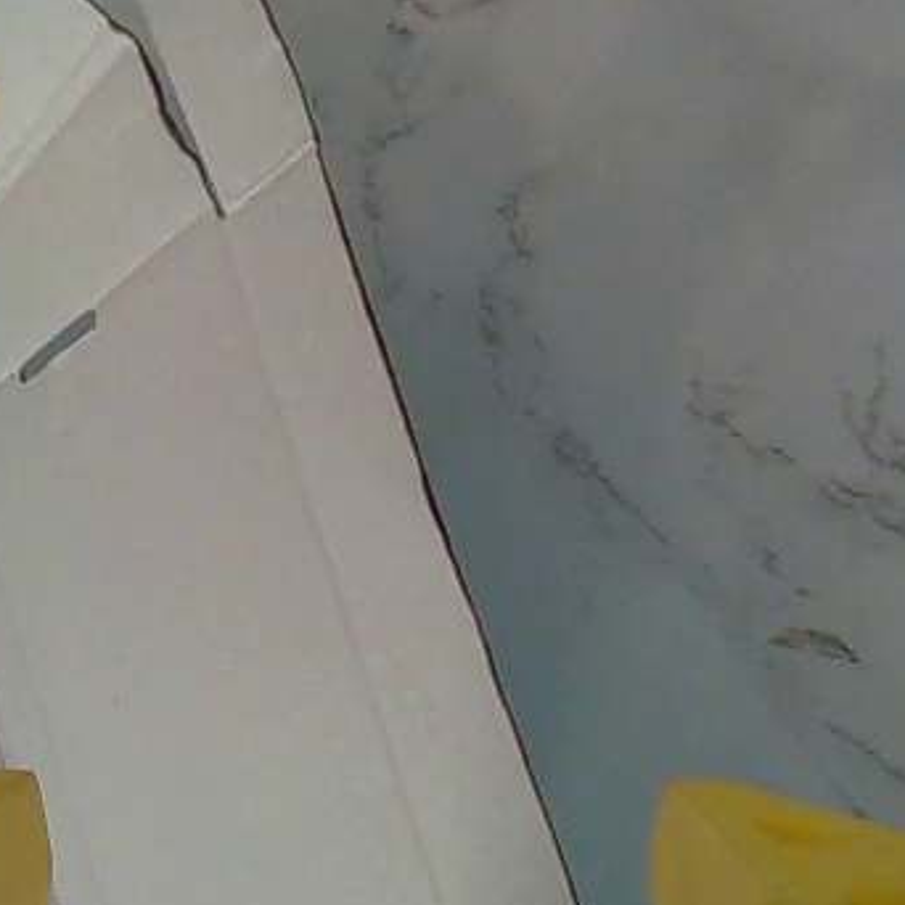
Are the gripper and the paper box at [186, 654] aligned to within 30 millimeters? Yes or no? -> No
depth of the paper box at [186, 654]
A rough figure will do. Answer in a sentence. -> The photo places the paper box at [186, 654] at a depth of 191 millimeters.
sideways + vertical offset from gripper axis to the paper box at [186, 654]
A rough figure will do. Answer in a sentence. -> The alignment correction needed for the paper box at [186, 654] in the gripper frame is 30 millimeters left and 46 millimeters down.
